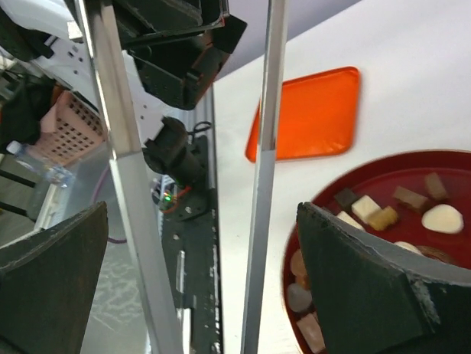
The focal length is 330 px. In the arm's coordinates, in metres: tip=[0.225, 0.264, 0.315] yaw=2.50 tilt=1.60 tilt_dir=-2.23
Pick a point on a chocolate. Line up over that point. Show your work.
Chocolate: pixel (434, 187)
Where the gripper would land: (356, 351)
Offset right in the picture ≈ 0.133 m
Offset up in the picture ≈ 0.146 m
Picture right, in the arm's axes = (cos(yaw), sin(yaw)) = (cos(2.50), sin(2.50)) = (-0.801, 0.598)
Picture up, in the arm's axes = (-sin(yaw), cos(yaw)) = (-0.598, -0.801)
Move = offset right × picture right + offset up × picture up = 0.133 × (-0.801, 0.598) + 0.146 × (-0.598, -0.801) = (-0.194, -0.037) m
New position = tip + move = (0.225, 0.264) + (-0.194, -0.037) = (0.031, 0.227) m
Length of the move = √((-0.194)² + (-0.037)²) = 0.197 m
Lined up to begin with (within 0.02 m)? 0.197 ≥ 0.02, so no
